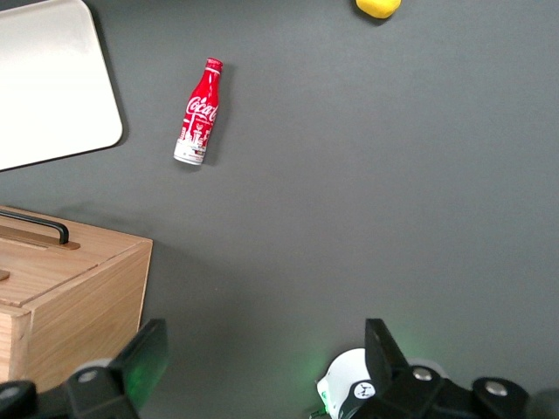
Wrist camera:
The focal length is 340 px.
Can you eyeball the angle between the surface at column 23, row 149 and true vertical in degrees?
90°
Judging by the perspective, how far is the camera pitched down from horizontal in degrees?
81°
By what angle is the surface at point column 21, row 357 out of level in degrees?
83°
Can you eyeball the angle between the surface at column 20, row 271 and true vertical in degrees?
2°
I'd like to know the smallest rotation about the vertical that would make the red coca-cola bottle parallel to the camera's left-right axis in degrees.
71°
